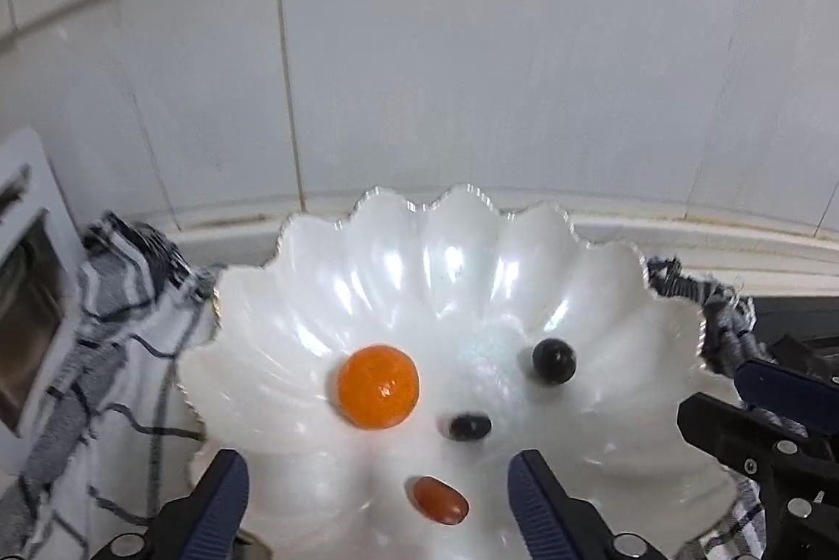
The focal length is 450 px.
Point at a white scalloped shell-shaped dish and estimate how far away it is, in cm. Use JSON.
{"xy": [529, 281], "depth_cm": 30.1}
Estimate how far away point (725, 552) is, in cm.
18.0
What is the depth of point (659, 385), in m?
0.228
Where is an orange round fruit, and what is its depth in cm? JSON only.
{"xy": [377, 385], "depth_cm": 22.7}
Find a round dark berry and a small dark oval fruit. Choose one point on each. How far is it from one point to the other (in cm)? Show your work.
Round dark berry: at (555, 362), depth ~ 25.1 cm
Small dark oval fruit: at (471, 426), depth ~ 23.4 cm
Offset across the image ~ 6.4 cm
Depth offset = 25.1 - 23.4 = 1.7 cm
Total distance = sqrt(offset across the image**2 + depth offset**2) = sqrt(6.4**2 + 1.7**2) = 6.6 cm
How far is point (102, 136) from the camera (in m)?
0.261
